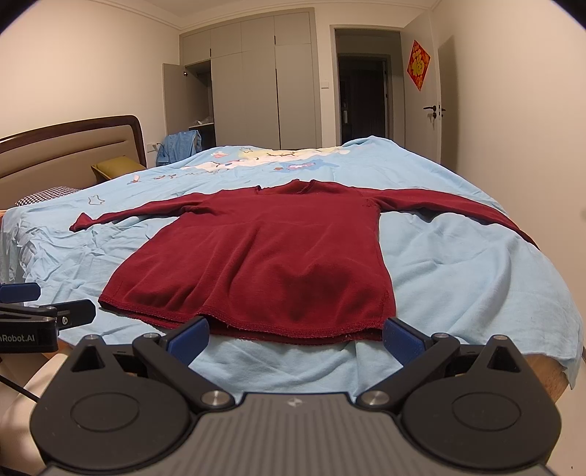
A string stretched from pixel (x=304, y=296) to pixel (x=226, y=325) would measure 0.3 feet.
The Euclidean distance from pixel (x=487, y=107) to pixel (x=113, y=145) measures 9.8 feet.
Pixel (x=226, y=325) appears at a camera distance of 0.9 feet.
The vector from pixel (x=442, y=313) to pixel (x=474, y=137) has a length of 7.5 feet.
The distance between the lens and pixel (x=113, y=145) is 5.7 feet.
The camera sees pixel (x=474, y=137) at a depth of 5.9 feet.
